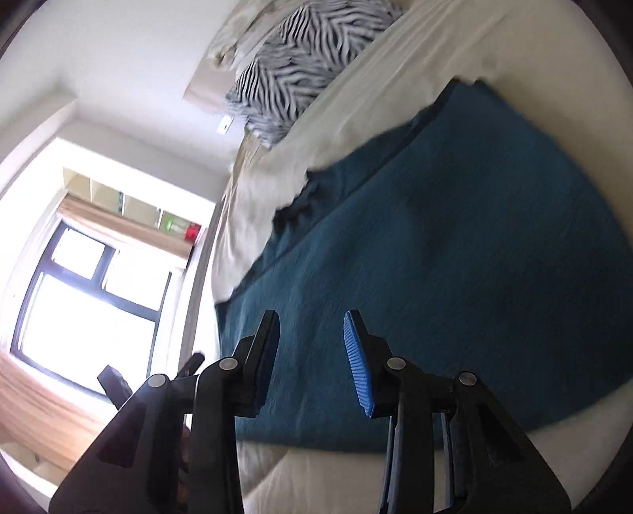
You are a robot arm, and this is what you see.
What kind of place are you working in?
I'm in what looks like a bedroom.

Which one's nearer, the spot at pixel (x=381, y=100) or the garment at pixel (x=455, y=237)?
garment at pixel (x=455, y=237)

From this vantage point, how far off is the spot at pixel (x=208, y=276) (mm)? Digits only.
776

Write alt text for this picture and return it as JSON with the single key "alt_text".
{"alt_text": "Black gripper jaws above a dark teal cloth on a bed, with a zebra-print pillow and a window in the background"}

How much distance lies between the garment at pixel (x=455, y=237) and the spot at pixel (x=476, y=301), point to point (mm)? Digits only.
44

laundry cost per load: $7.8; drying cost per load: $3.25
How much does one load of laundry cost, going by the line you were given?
One load of laundry costs $7.8.

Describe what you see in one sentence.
A dark teal piece of fabric lies spread on a cream-covered bed in front of my open black gripper, with a zebra-patterned pillow and a bright window beyond it.

